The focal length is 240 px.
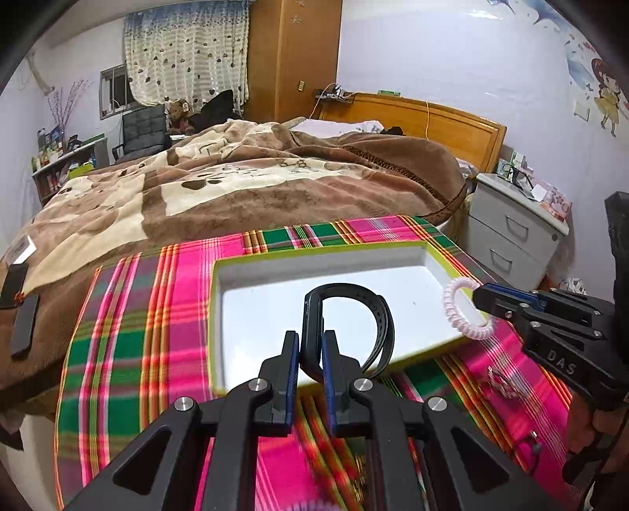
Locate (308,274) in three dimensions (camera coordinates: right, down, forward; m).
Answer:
(-0.005, -0.001, 0.286)

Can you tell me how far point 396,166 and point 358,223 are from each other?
56.8cm

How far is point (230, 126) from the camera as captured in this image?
110.8 centimetres

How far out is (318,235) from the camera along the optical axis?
0.364m

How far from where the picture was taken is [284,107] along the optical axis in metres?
1.572

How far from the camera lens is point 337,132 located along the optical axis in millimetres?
1291

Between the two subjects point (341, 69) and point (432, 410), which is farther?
point (341, 69)

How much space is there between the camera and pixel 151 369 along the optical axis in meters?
0.174

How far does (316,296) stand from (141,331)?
19.8cm

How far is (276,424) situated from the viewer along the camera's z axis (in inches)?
2.55

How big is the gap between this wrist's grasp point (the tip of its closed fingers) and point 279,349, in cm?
9.0

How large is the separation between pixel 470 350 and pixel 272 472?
227 mm

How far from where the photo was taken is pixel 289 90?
149.4 centimetres

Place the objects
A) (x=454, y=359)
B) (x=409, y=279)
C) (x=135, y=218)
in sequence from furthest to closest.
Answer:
(x=135, y=218)
(x=409, y=279)
(x=454, y=359)

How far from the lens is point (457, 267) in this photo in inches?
13.00

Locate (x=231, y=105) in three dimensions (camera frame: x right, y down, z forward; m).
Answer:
(-0.800, -1.690, 1.884)

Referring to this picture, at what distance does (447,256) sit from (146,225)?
62.6cm

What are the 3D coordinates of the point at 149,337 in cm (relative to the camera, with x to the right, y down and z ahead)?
(-16.4, 6.4, 19.9)

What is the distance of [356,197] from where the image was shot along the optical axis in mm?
612

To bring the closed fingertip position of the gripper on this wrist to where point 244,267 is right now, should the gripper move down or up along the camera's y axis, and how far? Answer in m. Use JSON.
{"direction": "up", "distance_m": 0.043}

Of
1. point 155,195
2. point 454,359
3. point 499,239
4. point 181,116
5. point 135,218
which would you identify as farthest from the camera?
point 181,116

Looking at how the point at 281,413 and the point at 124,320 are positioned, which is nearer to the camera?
the point at 281,413

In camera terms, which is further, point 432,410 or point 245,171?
point 245,171

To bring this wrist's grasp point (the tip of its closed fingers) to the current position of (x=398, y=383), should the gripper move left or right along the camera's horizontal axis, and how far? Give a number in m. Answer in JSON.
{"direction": "right", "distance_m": 0.076}

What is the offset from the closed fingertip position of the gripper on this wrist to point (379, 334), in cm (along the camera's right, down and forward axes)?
(4.0, 0.0, 0.4)

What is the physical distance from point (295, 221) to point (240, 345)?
354mm

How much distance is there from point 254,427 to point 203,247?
0.308 meters
